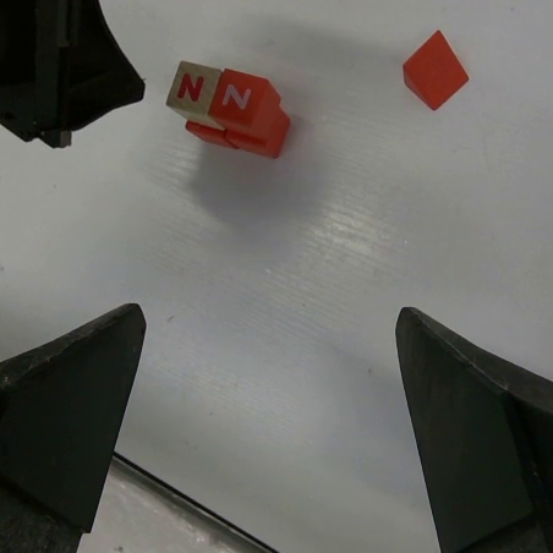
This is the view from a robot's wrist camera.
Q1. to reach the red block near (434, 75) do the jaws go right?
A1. Yes.

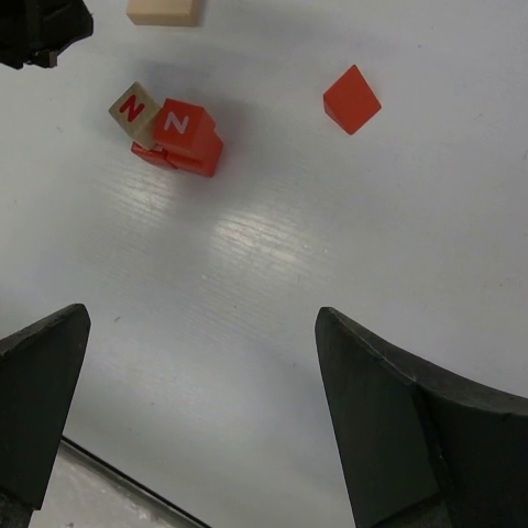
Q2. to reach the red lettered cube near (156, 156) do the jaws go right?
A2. No.

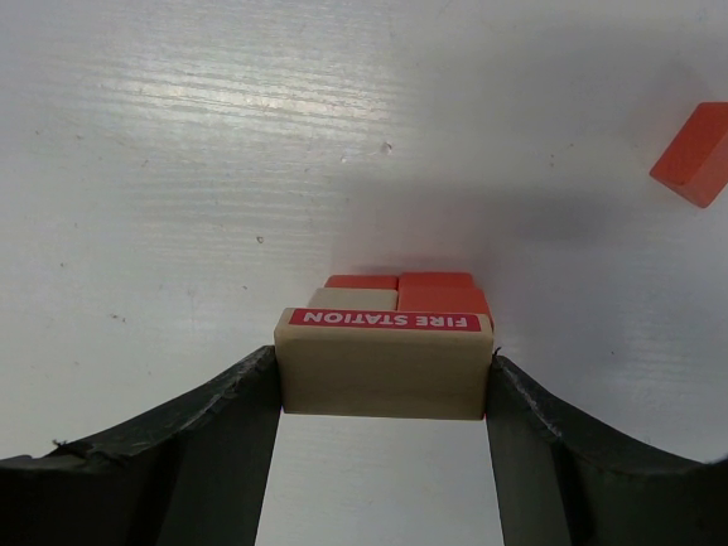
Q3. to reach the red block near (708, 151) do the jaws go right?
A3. Yes.

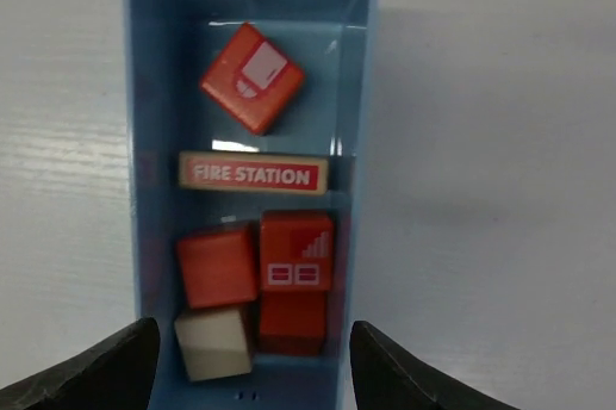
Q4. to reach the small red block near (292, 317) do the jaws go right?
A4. Yes.

